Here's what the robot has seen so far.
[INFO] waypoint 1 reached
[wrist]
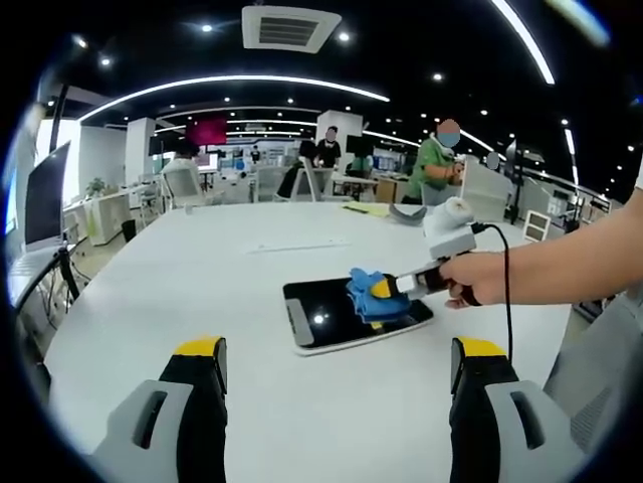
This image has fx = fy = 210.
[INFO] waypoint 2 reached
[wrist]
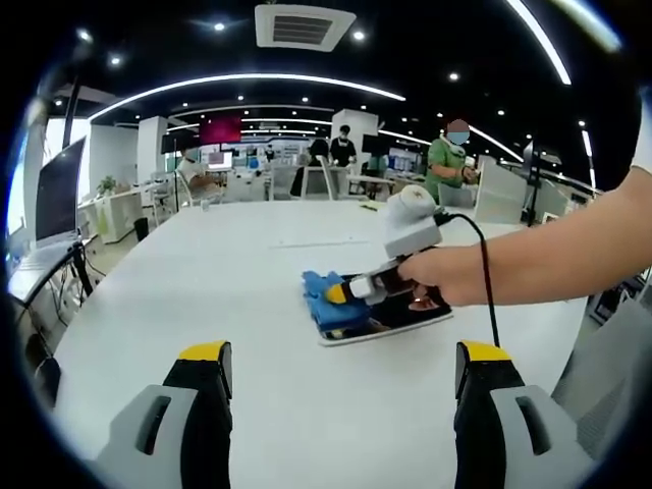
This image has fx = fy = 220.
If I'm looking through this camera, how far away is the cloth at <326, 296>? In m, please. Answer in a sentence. The distance between the lens and the cloth at <326, 296> is 0.318 meters.
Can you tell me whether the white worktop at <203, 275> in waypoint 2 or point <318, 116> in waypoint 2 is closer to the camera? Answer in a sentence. Between the white worktop at <203, 275> in waypoint 2 and point <318, 116> in waypoint 2, the one that comes first in depth is the white worktop at <203, 275> in waypoint 2.
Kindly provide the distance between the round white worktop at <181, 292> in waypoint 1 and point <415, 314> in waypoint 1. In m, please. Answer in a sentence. The round white worktop at <181, 292> in waypoint 1 and point <415, 314> in waypoint 1 sit about 0.422 meters from each other.
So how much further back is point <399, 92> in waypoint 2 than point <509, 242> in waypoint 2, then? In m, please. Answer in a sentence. The extra depth of point <399, 92> in waypoint 2 over point <509, 242> in waypoint 2 is 3.749 meters.
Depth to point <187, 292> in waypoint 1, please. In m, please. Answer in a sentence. The camera depth at point <187, 292> in waypoint 1 is 0.322 meters.
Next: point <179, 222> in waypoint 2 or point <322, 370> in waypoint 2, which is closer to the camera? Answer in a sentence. Of point <322, 370> in waypoint 2 and point <179, 222> in waypoint 2, the one nearer the lens is point <322, 370> in waypoint 2.
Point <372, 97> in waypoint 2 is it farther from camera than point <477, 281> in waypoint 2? Yes
